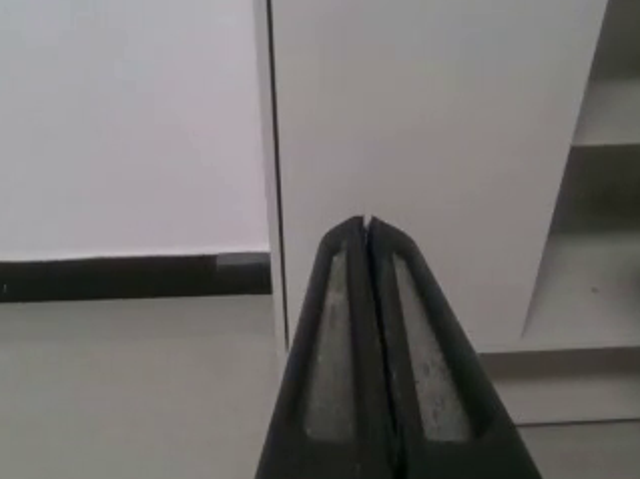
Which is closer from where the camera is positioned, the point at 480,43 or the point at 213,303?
the point at 480,43

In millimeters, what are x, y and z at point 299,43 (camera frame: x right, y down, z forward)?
(-15, -142, 477)

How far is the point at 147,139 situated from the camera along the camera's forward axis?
0.793m

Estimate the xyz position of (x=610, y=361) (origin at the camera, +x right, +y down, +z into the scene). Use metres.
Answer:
(0.370, 0.156, 0.825)

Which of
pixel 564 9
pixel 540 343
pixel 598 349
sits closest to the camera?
pixel 564 9

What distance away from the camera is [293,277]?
0.595 m

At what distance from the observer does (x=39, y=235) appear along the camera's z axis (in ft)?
2.799

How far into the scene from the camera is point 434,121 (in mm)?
523

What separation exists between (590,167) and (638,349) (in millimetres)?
244

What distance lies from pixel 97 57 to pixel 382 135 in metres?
0.386

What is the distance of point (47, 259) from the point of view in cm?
87.1

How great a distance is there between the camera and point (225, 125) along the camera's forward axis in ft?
2.593

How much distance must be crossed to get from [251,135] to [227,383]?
1.010 ft

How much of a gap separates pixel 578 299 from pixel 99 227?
59.9 cm

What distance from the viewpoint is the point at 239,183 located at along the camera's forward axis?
2.738 feet

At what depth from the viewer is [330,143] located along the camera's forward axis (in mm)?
526

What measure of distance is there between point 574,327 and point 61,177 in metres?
0.631

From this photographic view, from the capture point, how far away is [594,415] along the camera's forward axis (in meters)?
0.781

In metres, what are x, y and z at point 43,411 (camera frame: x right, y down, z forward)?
(-0.334, 0.207, 0.766)

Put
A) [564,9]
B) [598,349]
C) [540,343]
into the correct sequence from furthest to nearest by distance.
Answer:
1. [598,349]
2. [540,343]
3. [564,9]

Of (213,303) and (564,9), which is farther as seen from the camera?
(213,303)

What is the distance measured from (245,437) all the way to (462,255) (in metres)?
0.337

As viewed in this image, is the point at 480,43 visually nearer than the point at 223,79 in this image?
Yes
